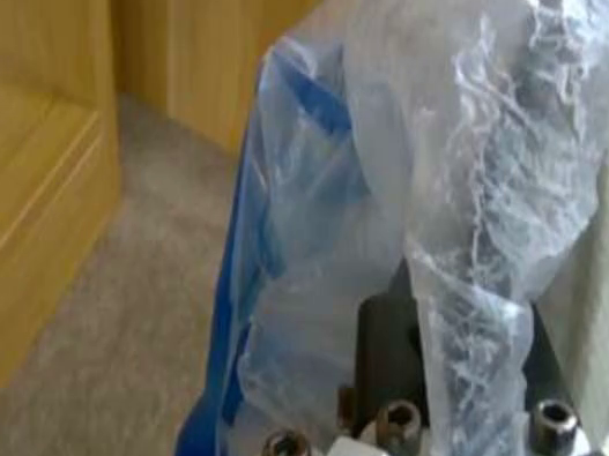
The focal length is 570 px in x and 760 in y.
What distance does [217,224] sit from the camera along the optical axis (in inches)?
20.25

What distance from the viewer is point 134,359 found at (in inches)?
17.36

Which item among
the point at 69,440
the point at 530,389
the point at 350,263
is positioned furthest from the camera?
the point at 69,440

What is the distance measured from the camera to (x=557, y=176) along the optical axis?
10.6cm

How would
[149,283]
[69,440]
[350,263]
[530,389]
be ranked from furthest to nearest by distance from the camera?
[149,283] > [69,440] > [350,263] > [530,389]

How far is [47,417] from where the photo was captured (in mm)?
409

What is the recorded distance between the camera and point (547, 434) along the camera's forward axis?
91 mm

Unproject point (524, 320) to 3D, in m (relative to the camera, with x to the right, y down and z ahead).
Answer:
(0.042, 0.013, 0.102)

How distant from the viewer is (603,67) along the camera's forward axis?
104 millimetres

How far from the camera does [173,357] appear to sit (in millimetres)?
447

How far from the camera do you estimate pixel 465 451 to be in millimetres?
92

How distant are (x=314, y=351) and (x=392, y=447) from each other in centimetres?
6.5

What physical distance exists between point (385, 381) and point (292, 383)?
60mm

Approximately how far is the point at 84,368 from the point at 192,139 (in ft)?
0.647

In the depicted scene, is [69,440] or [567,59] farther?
[69,440]

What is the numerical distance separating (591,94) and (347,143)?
0.067 metres

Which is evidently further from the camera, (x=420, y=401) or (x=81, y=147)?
(x=81, y=147)

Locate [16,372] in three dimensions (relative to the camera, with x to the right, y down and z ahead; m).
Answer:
(-0.200, 0.078, 0.419)

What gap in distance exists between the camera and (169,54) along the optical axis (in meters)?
0.521

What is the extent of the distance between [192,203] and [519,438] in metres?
0.451

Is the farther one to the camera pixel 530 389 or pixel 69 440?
pixel 69 440

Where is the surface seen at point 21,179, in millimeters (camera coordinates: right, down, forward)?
(-179, -22, 390)

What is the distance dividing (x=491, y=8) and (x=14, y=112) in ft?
1.254
